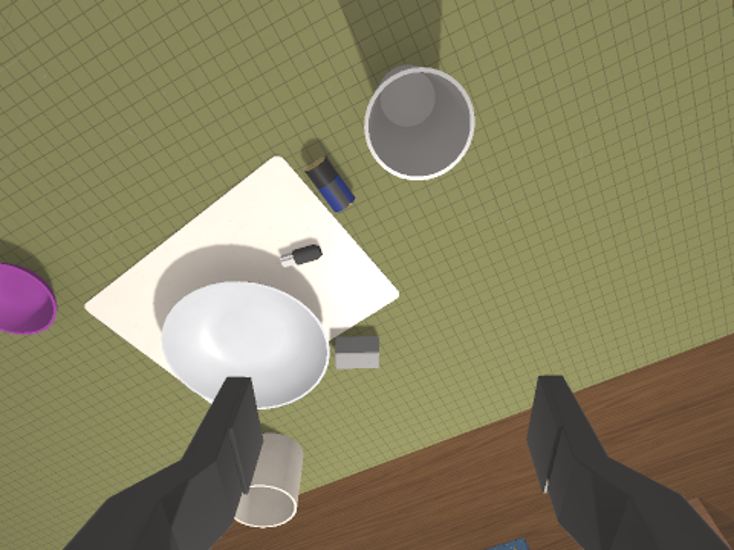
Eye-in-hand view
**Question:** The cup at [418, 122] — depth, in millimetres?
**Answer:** 456

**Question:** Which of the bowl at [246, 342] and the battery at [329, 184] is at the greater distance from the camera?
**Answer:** bowl

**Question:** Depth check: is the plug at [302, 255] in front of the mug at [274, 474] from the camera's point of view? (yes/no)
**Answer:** yes

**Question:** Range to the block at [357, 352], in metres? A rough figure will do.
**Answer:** 0.56

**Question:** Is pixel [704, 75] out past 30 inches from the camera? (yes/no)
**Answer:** no

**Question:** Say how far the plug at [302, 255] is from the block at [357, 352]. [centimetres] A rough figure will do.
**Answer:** 13

